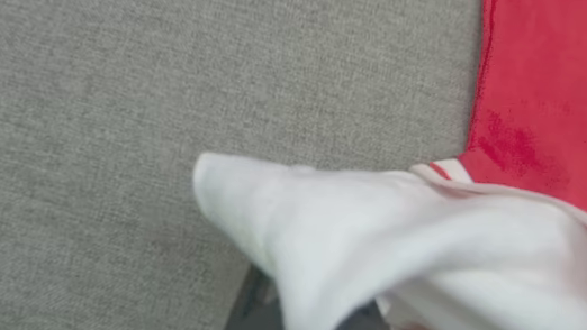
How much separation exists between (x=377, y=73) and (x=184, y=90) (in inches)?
2.48

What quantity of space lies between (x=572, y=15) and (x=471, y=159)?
0.077 m

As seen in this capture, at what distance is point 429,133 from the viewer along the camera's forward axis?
0.595 ft

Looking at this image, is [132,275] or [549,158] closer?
[132,275]

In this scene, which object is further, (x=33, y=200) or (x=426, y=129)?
(x=426, y=129)

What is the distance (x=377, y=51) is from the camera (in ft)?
0.613

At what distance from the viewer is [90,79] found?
16.7 centimetres

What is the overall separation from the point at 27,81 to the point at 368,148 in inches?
4.16

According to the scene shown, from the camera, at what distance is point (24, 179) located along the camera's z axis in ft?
0.511

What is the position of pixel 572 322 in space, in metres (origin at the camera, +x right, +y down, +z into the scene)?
(0.052, 0.030, 0.102)

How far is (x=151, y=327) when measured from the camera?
15.3cm

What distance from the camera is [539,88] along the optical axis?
7.52 inches

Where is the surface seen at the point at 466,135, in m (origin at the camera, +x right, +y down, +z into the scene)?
(0.057, -0.010, 0.183)

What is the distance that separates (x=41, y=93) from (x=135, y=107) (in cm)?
2.8

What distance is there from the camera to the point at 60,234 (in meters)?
0.154

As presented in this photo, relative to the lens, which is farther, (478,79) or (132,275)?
(478,79)

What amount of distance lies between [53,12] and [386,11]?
10.8 cm

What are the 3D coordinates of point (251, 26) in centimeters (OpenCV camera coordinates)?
(-1.4, -4.5, 18.1)

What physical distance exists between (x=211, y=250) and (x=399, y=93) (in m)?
0.080

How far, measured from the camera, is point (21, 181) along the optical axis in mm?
155

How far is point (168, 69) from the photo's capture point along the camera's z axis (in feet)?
0.565
